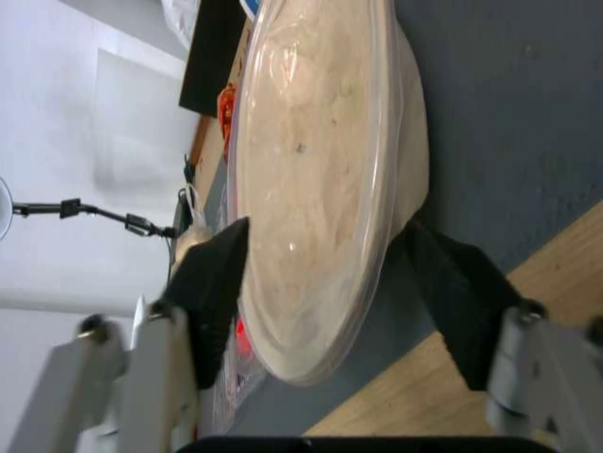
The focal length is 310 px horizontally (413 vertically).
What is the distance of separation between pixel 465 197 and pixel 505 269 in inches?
1.22

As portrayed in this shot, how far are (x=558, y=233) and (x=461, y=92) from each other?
6.8cm

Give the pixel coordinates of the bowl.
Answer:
(327, 157)

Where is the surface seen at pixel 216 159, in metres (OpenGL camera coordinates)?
(-0.169, 0.103, -0.605)

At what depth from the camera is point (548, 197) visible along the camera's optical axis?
0.11 m

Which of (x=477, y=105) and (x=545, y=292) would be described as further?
(x=477, y=105)

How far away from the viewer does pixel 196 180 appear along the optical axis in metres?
0.78

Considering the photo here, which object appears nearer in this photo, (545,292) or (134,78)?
(545,292)

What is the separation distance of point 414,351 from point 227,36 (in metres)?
0.54

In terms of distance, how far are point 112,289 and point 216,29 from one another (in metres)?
0.96

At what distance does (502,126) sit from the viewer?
0.13 meters

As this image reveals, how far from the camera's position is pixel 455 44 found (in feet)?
0.52

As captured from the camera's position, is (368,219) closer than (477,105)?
Yes

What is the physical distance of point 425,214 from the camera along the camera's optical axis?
162mm

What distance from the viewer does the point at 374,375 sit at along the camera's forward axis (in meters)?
0.18

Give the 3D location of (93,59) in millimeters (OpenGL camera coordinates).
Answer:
(-445, 271, -648)

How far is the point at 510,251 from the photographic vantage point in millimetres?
124

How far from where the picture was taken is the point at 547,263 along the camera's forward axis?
0.11m
